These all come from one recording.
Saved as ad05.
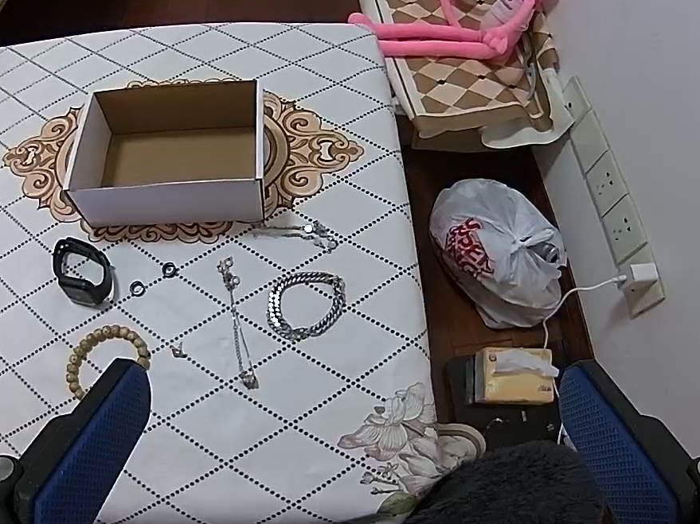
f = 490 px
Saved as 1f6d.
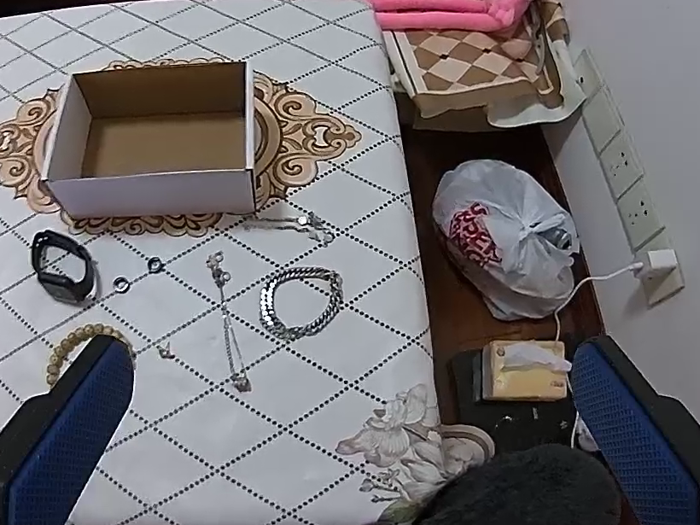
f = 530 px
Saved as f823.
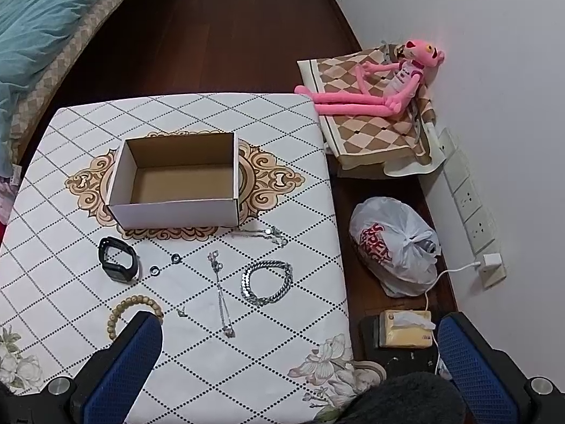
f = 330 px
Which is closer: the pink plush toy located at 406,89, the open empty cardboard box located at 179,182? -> the open empty cardboard box
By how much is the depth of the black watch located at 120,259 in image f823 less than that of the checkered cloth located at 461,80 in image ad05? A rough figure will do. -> 48 cm
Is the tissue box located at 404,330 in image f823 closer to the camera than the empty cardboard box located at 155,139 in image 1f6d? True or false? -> false
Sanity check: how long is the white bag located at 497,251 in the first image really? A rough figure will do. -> approx. 32 cm
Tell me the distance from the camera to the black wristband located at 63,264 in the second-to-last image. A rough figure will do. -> approx. 42 cm
